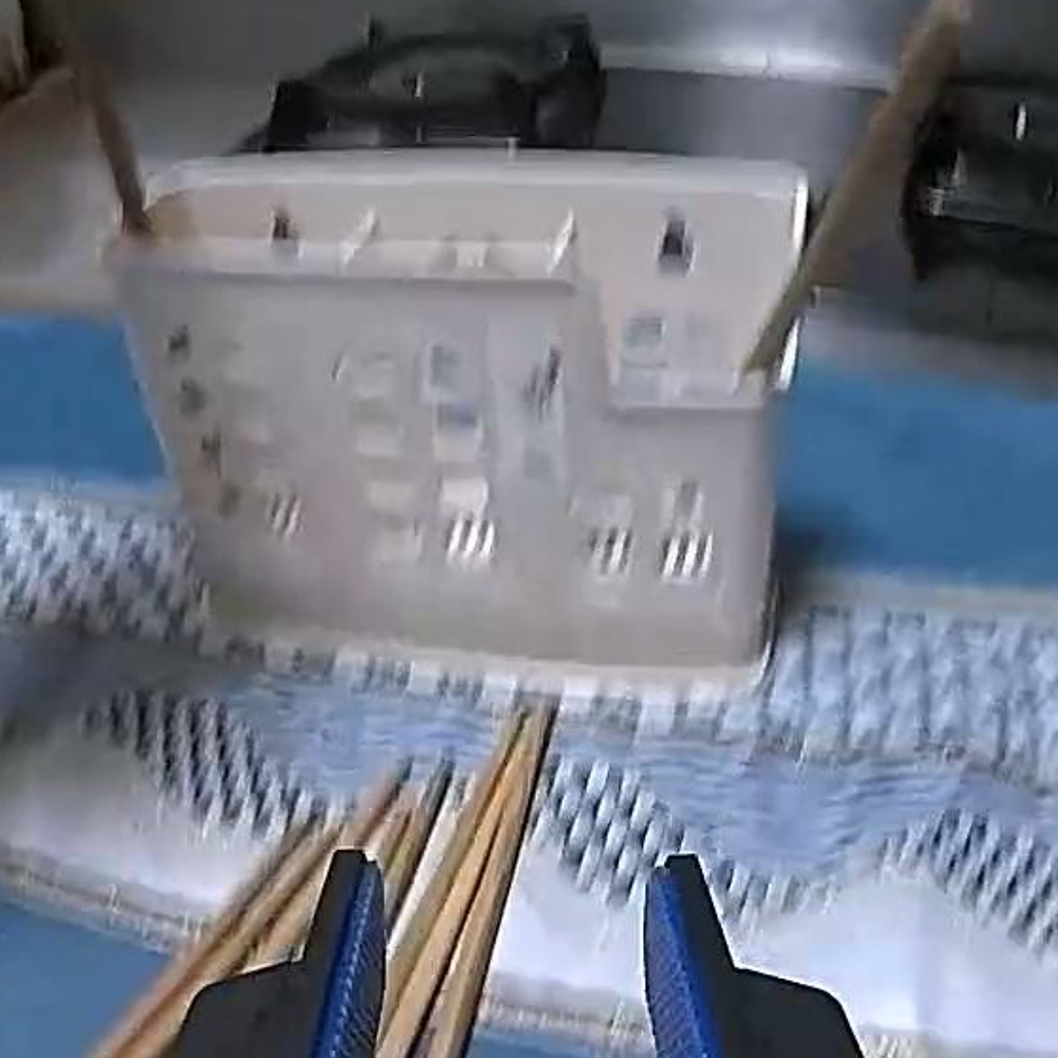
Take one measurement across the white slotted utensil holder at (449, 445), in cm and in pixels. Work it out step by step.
Real span: about 16.1 cm
Edges: (442, 666), (472, 150)
Apparent span = sqrt((472 - 442)^2 + (666 - 150)^2) = 517 px
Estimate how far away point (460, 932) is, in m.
0.297
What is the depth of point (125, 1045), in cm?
27.6
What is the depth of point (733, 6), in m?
0.892
